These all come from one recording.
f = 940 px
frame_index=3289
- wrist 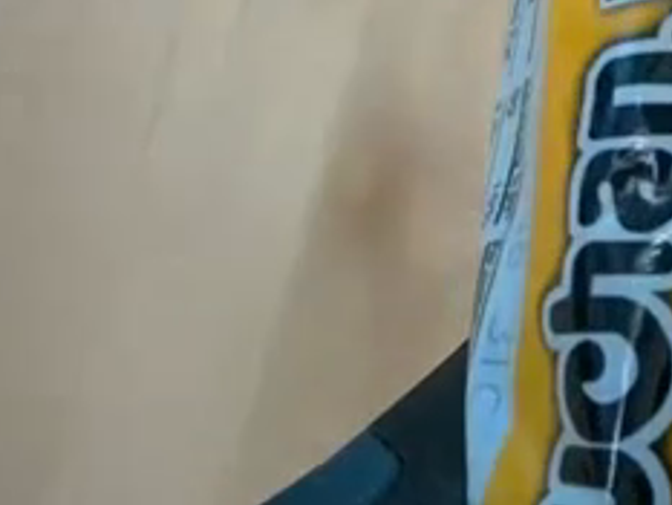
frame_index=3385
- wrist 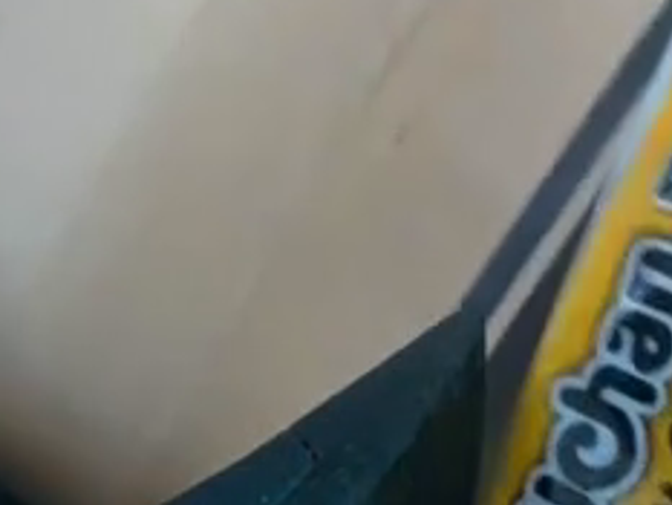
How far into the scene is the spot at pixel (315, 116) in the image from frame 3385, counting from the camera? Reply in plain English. In camera coordinates, the spot at pixel (315, 116) in the image from frame 3385 has a depth of 21.8 cm.
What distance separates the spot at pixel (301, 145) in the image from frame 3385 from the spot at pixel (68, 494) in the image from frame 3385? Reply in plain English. The distance of the spot at pixel (301, 145) in the image from frame 3385 from the spot at pixel (68, 494) in the image from frame 3385 is about 9.1 cm.
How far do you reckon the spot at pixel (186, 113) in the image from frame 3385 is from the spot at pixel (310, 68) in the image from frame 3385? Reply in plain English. The direct distance between the spot at pixel (186, 113) in the image from frame 3385 and the spot at pixel (310, 68) in the image from frame 3385 works out to 3.1 cm.
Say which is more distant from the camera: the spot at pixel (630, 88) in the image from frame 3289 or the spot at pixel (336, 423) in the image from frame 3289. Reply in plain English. Of the spot at pixel (630, 88) in the image from frame 3289 and the spot at pixel (336, 423) in the image from frame 3289, the camera is farther from the spot at pixel (336, 423) in the image from frame 3289.
